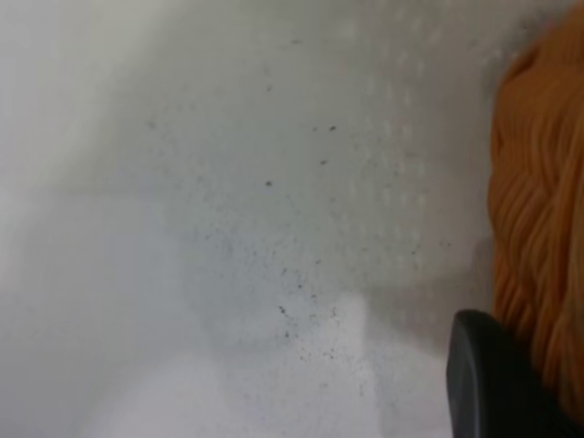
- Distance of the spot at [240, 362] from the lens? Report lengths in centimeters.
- 18.8 cm
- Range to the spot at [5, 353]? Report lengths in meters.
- 0.179 m
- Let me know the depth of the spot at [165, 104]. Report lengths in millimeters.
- 153 mm
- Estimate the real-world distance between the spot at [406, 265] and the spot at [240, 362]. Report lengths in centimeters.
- 6.4 cm
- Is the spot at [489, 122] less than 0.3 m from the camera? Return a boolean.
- true
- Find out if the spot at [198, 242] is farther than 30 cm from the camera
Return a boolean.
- false
